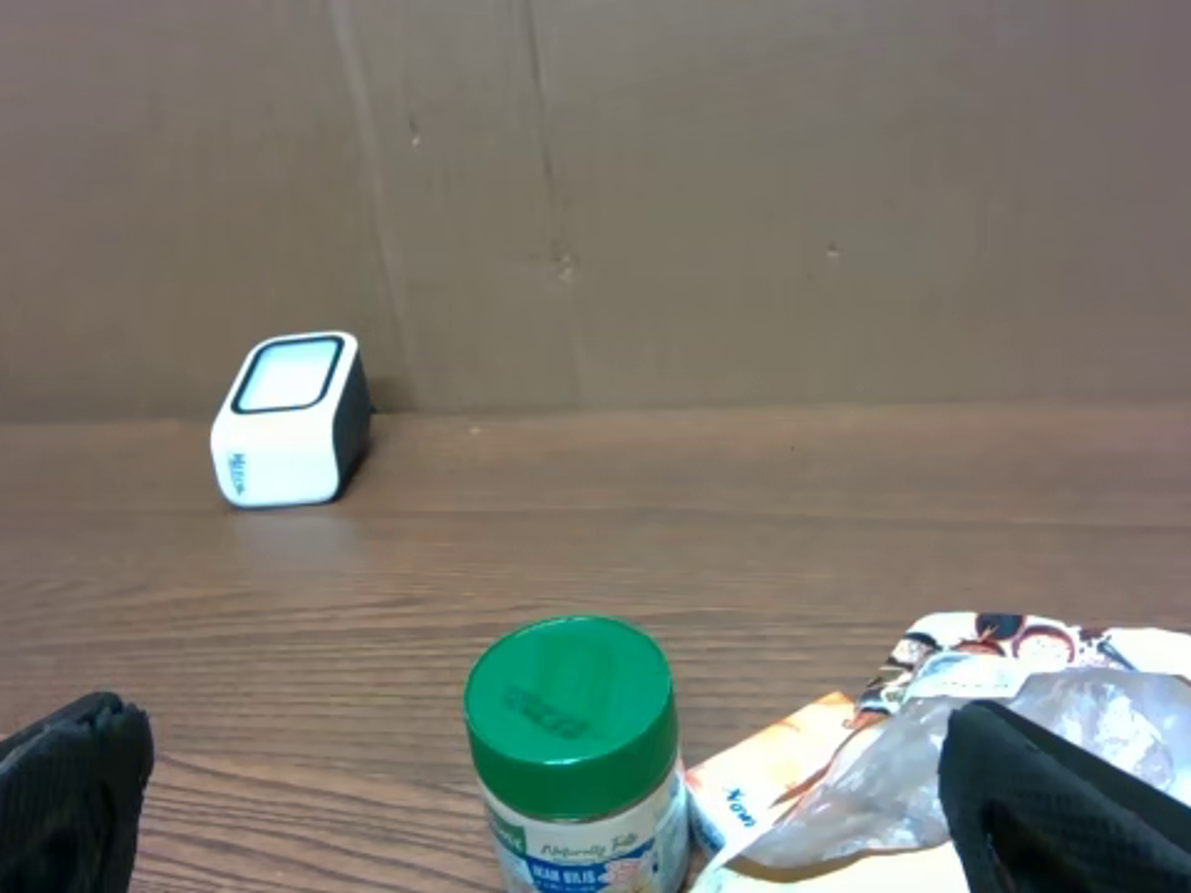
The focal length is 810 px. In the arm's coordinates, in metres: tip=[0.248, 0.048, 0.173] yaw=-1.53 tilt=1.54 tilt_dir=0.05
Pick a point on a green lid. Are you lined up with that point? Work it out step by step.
Green lid: pixel (569, 742)
Spot straight below the gripper: below the image
Offset right in the image ≈ -0.012 m
Offset up in the image ≈ 0.101 m
Image right, in the arm's axes = (cos(yaw), sin(yaw)) = (cos(-1.53), sin(-1.53)) = (0.041, -0.999)
Image up, in the arm's axes = (-sin(yaw), cos(yaw)) = (0.999, 0.041)
Move = offset right × image right + offset up × image up = -0.012 × (0.041, -0.999) + 0.101 × (0.999, 0.041) = (0.100, 0.016) m
New position = tip + move = (0.248, 0.048) + (0.100, 0.016) = (0.348, 0.064) m
Length of the move = √(0.100² + 0.016²) = 0.101 m
Lined up (within 0.02 m)? 0.101 ≥ 0.02, so no
